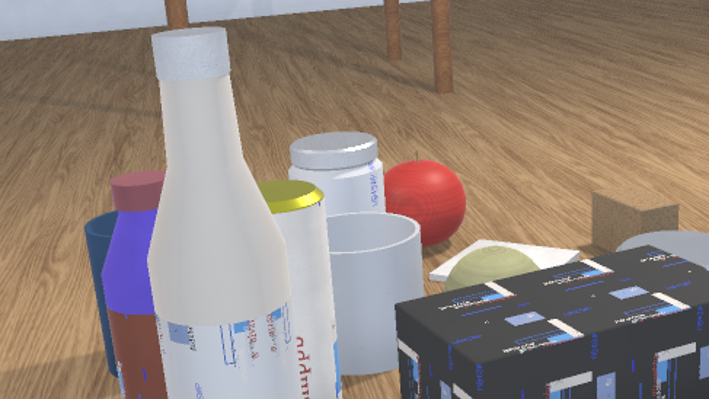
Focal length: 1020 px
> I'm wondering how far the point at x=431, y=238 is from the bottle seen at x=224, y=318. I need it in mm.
424
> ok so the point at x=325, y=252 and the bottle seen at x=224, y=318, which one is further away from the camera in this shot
point at x=325, y=252
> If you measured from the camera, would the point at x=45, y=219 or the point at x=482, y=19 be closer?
point at x=45, y=219
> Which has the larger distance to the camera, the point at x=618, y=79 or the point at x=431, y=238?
point at x=618, y=79
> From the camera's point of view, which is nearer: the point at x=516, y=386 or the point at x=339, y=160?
point at x=516, y=386
